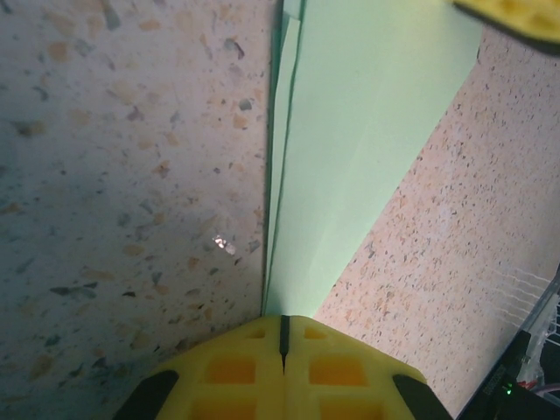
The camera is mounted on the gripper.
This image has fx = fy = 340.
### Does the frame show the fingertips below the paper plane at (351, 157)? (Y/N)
Y

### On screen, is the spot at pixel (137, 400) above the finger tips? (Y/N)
N

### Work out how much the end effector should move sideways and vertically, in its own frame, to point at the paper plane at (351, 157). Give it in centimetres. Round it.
2 centimetres right, 4 centimetres up

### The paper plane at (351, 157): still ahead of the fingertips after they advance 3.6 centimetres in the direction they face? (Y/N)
N

